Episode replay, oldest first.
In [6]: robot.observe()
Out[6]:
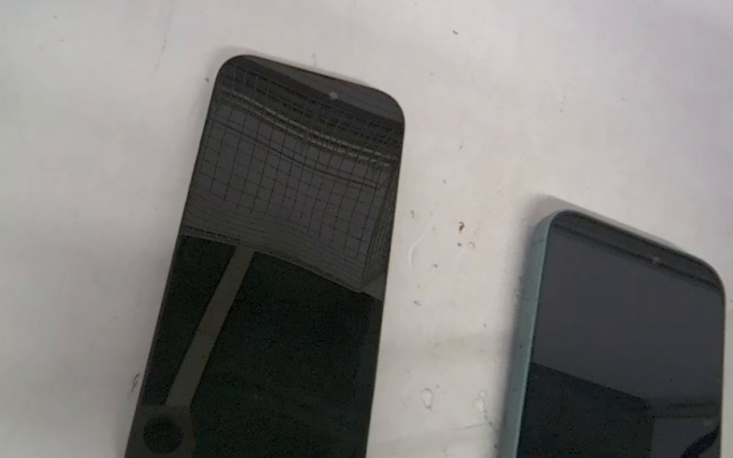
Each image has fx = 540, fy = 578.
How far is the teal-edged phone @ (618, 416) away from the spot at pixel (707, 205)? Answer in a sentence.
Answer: I'd say 4.1 inches.
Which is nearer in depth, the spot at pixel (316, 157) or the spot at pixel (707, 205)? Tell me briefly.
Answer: the spot at pixel (316, 157)
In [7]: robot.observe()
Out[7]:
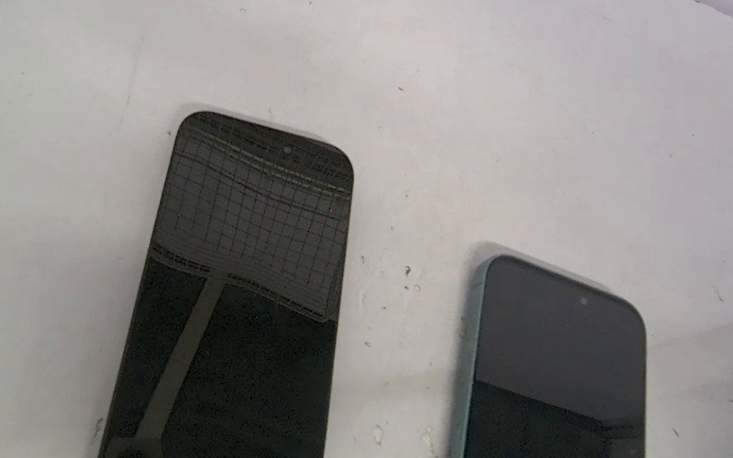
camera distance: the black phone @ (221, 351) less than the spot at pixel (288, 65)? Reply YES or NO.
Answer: YES.
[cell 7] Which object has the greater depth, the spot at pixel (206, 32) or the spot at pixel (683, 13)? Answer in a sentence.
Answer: The spot at pixel (683, 13) is further away.
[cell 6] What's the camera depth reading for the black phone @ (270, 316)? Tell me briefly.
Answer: 6.9 inches, roughly.
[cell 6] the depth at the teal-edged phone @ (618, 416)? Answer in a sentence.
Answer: The teal-edged phone @ (618, 416) sits about 8.2 inches away.
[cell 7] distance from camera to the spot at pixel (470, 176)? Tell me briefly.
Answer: Approximately 10.2 inches.
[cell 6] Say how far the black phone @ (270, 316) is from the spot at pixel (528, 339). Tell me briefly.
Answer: Close to 3.6 inches.
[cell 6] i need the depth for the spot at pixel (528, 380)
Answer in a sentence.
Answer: I'd say 7.9 inches.
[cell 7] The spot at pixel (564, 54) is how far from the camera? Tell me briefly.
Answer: Somewhere near 12.3 inches.
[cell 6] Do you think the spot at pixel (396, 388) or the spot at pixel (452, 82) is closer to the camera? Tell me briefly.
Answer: Going with the spot at pixel (396, 388).
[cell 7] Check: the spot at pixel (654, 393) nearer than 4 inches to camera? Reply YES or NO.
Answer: NO.
